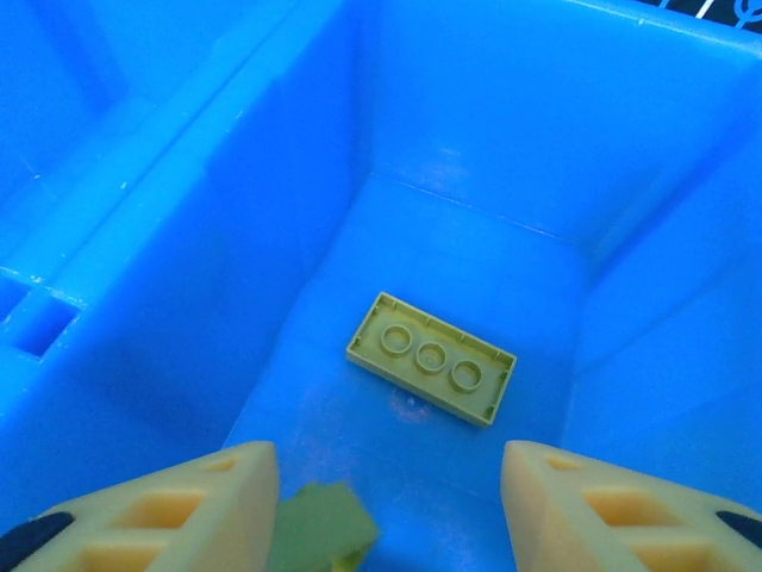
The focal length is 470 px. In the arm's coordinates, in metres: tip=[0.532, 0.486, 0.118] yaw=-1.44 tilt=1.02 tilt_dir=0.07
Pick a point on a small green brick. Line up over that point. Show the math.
Small green brick: pixel (316, 524)
Going straight down, the gripper lands at: (366, 515)
Error right in the picture ≈ -0.018 m
Error up in the picture ≈ -0.004 m
Picture right, in the arm's axes = (cos(yaw), sin(yaw)) = (cos(-1.44), sin(-1.44)) = (0.130, -0.991)
Picture up, in the arm's axes = (-sin(yaw), cos(yaw)) = (0.991, 0.130)
Move = error right * picture right + error up * picture up = -0.018 * (0.130, -0.991) + (-0.004) * (0.991, 0.130) = (-0.006, 0.017) m
Goal = tip + move = (0.532, 0.486) + (-0.006, 0.017) = (0.526, 0.503) m
Length of the move = sqrt((-0.006)^2 + 0.017^2) = 0.018 m
Lined up before the move (within 0.02 m)? 0.018 < 0.02, so yes
